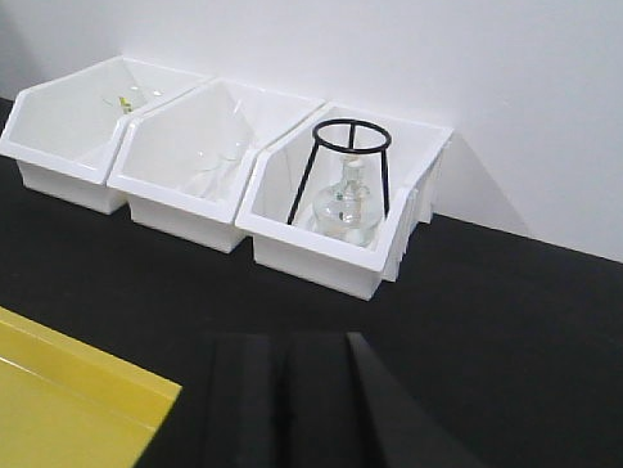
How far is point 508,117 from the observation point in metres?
0.708

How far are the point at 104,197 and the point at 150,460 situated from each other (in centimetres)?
66.7

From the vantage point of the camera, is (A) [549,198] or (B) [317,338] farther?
(A) [549,198]

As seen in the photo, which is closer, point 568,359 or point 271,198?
point 568,359

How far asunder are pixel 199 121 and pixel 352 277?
305 millimetres

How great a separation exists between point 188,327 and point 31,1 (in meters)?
0.606

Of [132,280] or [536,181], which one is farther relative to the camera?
[536,181]

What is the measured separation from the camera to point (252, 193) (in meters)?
0.626

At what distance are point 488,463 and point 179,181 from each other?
1.537ft

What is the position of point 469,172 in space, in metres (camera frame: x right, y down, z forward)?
(0.184, -0.072, 0.754)

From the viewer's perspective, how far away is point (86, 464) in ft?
1.440

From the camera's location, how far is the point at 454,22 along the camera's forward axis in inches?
26.91

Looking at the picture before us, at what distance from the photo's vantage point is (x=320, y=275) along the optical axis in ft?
2.074

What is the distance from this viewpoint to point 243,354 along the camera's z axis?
0.105 m

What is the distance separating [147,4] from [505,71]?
1.514 ft

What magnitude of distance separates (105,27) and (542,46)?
22.34 inches

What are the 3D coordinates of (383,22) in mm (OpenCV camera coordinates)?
(81, -237, 712)

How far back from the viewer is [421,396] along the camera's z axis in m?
0.529

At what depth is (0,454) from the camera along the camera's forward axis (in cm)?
44.1

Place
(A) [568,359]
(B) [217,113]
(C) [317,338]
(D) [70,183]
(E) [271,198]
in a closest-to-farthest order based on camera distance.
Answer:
(C) [317,338] < (A) [568,359] < (E) [271,198] < (D) [70,183] < (B) [217,113]

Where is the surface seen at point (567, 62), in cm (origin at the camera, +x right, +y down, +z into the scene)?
(25.9, -17.5, 66.0)

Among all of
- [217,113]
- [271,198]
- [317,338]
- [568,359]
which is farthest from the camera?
[217,113]

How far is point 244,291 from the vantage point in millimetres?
622
